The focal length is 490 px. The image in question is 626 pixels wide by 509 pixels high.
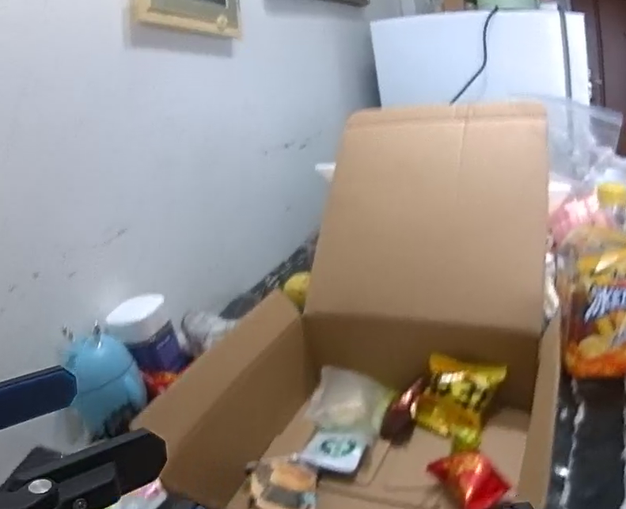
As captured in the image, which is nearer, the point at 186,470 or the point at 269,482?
the point at 186,470

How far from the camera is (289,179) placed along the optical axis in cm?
95.9

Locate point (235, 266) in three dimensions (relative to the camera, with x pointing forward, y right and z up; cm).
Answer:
(80.3, -12.8, -1.7)

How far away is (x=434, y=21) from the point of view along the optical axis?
3.431 feet

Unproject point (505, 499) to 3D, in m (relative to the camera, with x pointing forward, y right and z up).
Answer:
(0.312, 0.146, -0.179)

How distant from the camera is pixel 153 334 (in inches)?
21.31

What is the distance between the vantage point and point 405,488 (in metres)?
0.35

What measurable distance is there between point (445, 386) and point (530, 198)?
0.19 meters

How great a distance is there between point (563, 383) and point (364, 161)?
0.32m

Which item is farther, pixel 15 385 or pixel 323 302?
pixel 323 302

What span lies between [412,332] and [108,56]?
503 millimetres

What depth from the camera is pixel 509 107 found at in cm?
47.6

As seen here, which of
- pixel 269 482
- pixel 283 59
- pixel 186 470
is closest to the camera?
pixel 186 470

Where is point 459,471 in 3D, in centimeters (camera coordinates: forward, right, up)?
(31.5, 10.6, -15.4)

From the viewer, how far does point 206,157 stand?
739mm

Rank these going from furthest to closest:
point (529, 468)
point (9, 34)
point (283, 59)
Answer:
1. point (283, 59)
2. point (9, 34)
3. point (529, 468)

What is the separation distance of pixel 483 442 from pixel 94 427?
398mm

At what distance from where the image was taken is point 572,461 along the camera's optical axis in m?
0.34

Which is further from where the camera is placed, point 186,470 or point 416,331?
point 416,331

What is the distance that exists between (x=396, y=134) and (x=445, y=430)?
0.32 metres

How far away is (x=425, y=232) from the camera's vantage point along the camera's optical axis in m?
0.46

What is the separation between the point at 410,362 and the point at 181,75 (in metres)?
0.53

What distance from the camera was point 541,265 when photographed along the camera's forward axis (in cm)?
39.7
